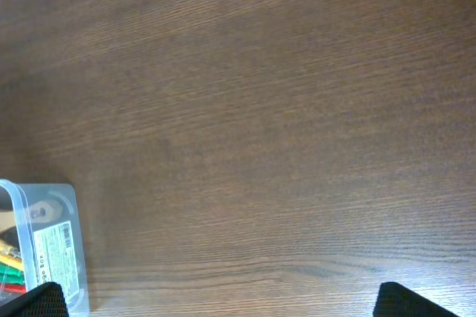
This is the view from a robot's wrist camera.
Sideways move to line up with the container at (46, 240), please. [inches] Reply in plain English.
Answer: The lateral shift required before the jaws line up with the container at (46, 240) is 6.5 inches left.
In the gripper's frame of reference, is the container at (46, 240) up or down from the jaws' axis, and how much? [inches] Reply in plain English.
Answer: In the gripper's frame, the vertical correction needed to align with the container at (46, 240) is 4.4 inches down.
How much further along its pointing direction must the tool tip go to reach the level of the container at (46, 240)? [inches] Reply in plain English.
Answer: The along-axis distance from the fingertips to the container at (46, 240) works out to 7.4 inches.
